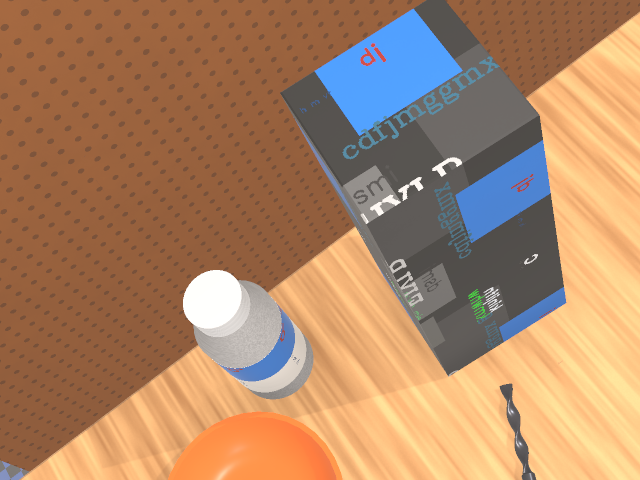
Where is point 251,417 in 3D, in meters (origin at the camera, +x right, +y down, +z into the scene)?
(-0.037, 0.095, 0.547)

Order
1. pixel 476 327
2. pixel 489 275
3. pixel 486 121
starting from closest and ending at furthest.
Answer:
pixel 486 121
pixel 489 275
pixel 476 327

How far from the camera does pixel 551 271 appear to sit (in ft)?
1.643

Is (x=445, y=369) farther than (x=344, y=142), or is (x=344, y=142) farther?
(x=445, y=369)

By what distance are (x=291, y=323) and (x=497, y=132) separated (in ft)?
0.677

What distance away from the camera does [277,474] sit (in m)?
0.549

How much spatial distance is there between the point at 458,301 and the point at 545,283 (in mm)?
61

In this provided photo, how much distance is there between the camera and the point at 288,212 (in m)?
1.105

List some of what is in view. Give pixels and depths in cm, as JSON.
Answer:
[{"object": "bottle", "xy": [248, 334], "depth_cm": 49.9}, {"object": "box", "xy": [439, 178], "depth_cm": 37.3}]

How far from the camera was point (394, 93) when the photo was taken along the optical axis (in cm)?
39.1

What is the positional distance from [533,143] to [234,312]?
0.559 feet

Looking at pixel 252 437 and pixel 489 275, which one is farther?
pixel 252 437

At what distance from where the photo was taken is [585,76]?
1.971ft

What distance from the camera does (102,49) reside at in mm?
783

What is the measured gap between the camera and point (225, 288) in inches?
19.27

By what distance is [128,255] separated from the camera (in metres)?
0.996

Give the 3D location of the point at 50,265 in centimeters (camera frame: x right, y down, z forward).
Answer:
(-24.8, 2.4, 93.8)

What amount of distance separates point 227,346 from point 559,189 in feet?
0.697
